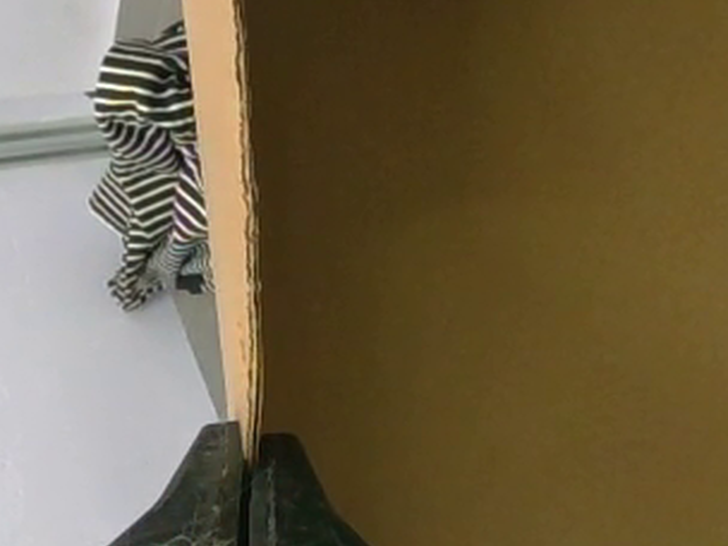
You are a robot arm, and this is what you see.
the surface at <44, 398>-the surface at <379, 511> closer to camera ... the surface at <379, 511>
distant one of the surface at <259, 456>, the surface at <401, 82> ... the surface at <401, 82>
farther one between the surface at <393, 271> and the surface at <173, 372> ... the surface at <173, 372>
